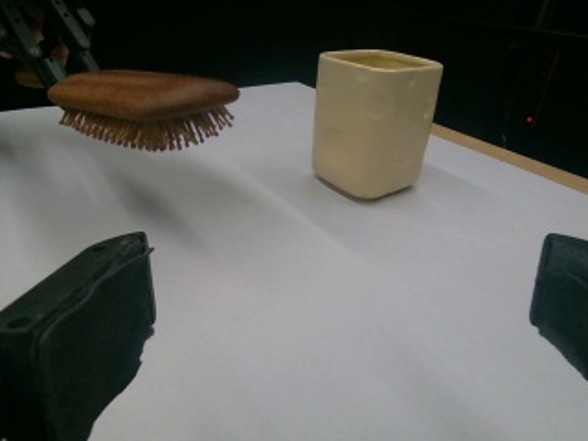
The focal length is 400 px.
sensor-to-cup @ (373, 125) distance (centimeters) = 30.2
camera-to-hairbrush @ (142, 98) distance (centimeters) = 24.0
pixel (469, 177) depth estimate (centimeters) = 39.6
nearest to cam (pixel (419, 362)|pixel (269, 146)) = pixel (419, 362)
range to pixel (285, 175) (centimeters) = 38.3
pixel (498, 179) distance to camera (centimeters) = 39.7
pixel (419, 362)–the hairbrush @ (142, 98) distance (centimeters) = 21.6
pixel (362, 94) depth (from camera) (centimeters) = 29.4
